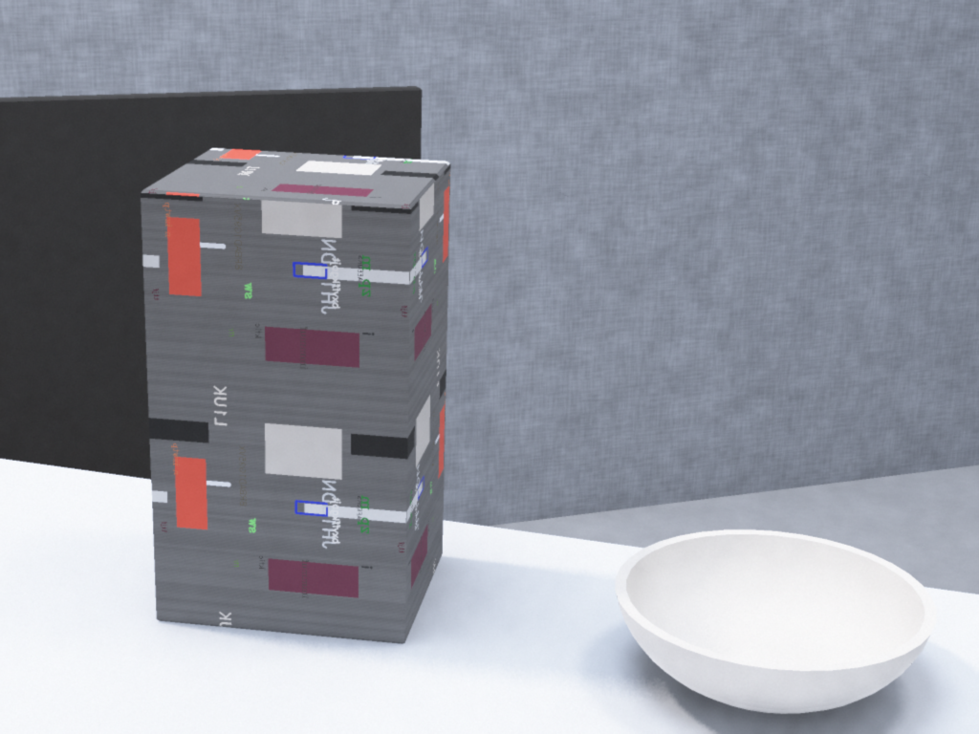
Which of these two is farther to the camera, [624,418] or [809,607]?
[624,418]

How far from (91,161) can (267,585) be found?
40.7 centimetres

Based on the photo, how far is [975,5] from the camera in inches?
130.90

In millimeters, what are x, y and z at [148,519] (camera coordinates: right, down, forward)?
(-110, 49, 542)

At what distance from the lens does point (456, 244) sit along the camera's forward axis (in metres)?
3.09

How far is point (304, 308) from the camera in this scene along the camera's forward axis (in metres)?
0.44

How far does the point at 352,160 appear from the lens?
480 millimetres

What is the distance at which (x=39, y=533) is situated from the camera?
529 mm

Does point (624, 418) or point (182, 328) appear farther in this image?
point (624, 418)

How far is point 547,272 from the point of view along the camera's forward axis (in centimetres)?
317.1

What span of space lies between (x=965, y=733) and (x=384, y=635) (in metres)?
0.16

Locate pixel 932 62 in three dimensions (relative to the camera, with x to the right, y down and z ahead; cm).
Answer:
(87.9, -60.4, 333.0)

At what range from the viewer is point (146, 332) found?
44.7cm

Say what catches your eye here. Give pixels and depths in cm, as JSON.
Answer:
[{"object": "bowl", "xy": [773, 617], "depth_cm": 47.5}]

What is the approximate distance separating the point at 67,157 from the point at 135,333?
9.6 cm

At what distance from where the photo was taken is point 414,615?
0.48 meters

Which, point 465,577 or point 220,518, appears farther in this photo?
point 465,577

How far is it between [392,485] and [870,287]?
3104 mm
